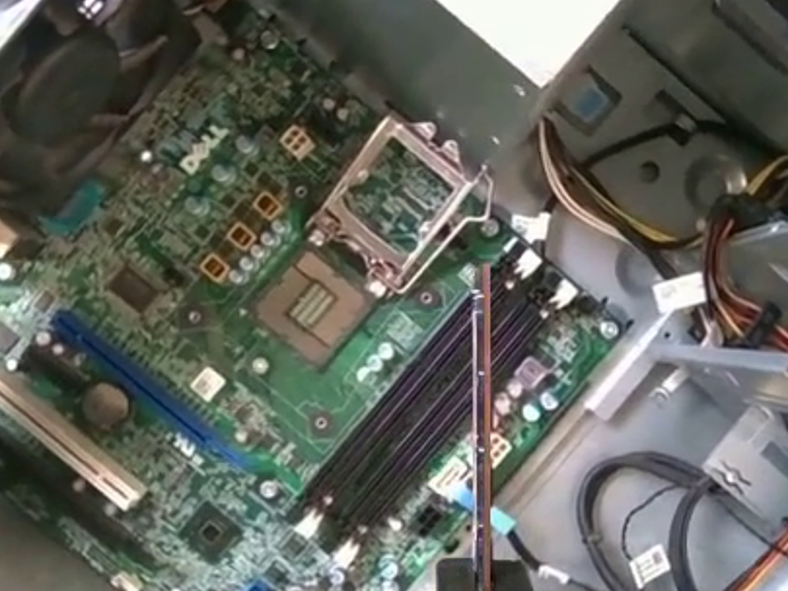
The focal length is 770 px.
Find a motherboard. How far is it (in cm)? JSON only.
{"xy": [214, 382], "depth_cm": 35.2}
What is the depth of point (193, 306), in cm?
35.1
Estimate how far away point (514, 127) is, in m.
0.255
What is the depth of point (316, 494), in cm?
34.6
